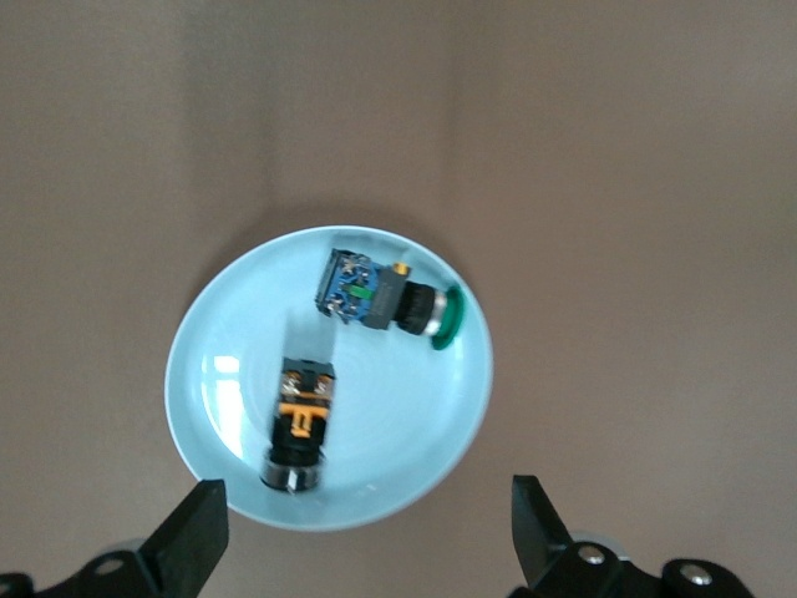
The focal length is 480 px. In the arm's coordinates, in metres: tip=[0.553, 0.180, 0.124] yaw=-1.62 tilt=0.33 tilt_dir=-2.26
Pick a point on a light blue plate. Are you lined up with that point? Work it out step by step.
Light blue plate: at (411, 401)
Spot straight below the gripper: (330, 364)
Gap right in the image ≈ 0.052 m
Gap up in the image ≈ -0.040 m
Image right, in the arm's axes = (cos(yaw), sin(yaw)) = (cos(-1.62), sin(-1.62)) = (-0.049, -0.999)
Image up, in the arm's axes = (-sin(yaw), cos(yaw)) = (0.999, -0.049)
Move = gap right × image right + gap up × image up = 0.052 × (-0.049, -0.999) + (-0.040) × (0.999, -0.049) = (-0.043, -0.050) m
New position = tip + move = (0.553, 0.180) + (-0.043, -0.050) = (0.510, 0.130) m
Length of the move = √((-0.043)² + (-0.050)²) = 0.066 m
Lined up (within 0.02 m)? 0.066 ≥ 0.02, so no
